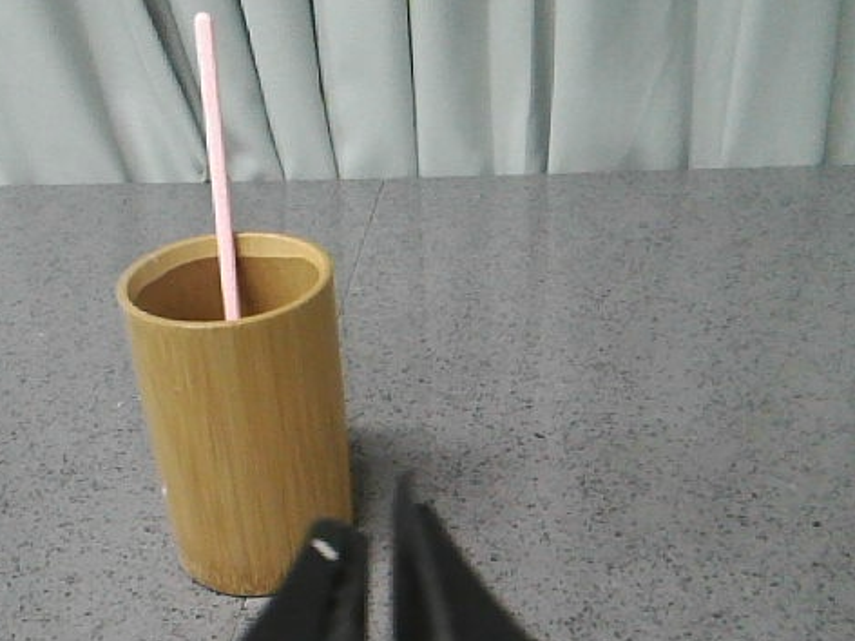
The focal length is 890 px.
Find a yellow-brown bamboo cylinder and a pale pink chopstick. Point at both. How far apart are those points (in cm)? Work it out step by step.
Yellow-brown bamboo cylinder: at (241, 395), depth ≈ 31.9 cm
Pale pink chopstick: at (205, 37), depth ≈ 32.9 cm
Gap across the image ≈ 13.2 cm
Depth gap = 32.9 - 31.9 = 1.0 cm
Distance = sqrt(gap across the image^2 + depth gap^2) = sqrt(13.2^2 + 1.0^2) = 13.2 cm
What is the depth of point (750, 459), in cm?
42.1
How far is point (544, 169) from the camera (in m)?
0.757
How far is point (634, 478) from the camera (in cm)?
41.5
